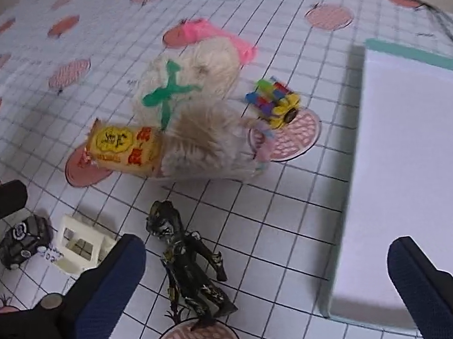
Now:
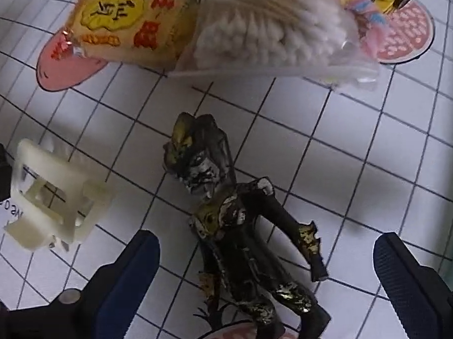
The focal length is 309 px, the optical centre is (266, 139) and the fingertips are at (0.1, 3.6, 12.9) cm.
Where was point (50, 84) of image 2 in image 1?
[76, 182]
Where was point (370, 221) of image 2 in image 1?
[267, 257]
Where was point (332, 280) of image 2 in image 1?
[244, 292]
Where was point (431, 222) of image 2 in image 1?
[310, 256]
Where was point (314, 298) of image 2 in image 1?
[225, 294]
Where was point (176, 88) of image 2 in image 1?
[153, 187]
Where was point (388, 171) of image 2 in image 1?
[279, 227]
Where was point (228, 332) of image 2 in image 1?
[184, 325]
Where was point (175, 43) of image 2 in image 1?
[151, 161]
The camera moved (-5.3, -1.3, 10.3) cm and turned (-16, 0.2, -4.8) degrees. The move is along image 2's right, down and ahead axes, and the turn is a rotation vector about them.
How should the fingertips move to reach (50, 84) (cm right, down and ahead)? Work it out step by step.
Same point in image 1: (76, 182)
Lens distortion: too large to triangulate
Depth ≈ 15.2 cm
Right of the camera ≈ -13.1 cm
Down from the camera ≈ -3.4 cm
From the fingertips = (right, down, depth) − fingertips = (-13.1, -3.4, 15.2) − (0.1, 3.6, 12.9) = (-13.2, -7.0, 2.3) cm
Between the fingers? no
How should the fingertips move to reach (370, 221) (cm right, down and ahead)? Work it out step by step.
Same point in image 1: (267, 257)
Lens distortion: too large to triangulate
Depth ≈ 13.2 cm
Right of the camera ≈ 4.8 cm
Down from the camera ≈ 3.7 cm
From the fingertips = (right, down, depth) − fingertips = (4.8, 3.7, 13.2) − (0.1, 3.6, 12.9) = (4.7, 0.1, 0.3) cm
Between the fingers? maybe
